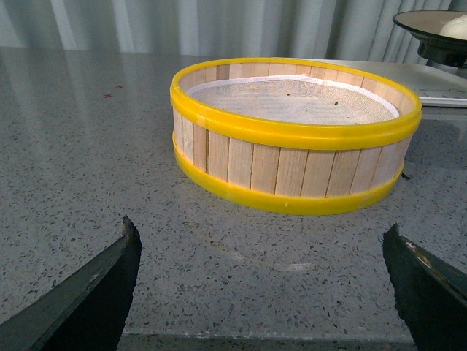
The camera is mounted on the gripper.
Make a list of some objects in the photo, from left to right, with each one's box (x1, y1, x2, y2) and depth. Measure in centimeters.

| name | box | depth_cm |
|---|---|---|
| yellow wooden round basket | [170, 58, 422, 215] | 17.8 |
| silver flat tray | [313, 59, 467, 107] | 54.6 |

